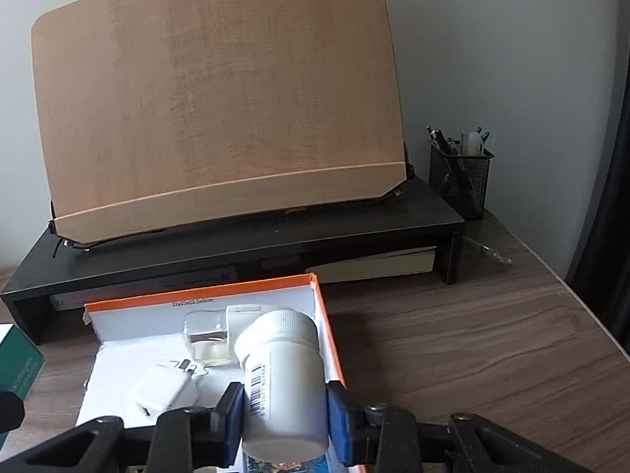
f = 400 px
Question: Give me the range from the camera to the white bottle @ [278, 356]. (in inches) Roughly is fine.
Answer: 5 in or so.

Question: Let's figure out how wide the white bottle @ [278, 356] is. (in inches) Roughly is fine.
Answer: I'd say 1 in.

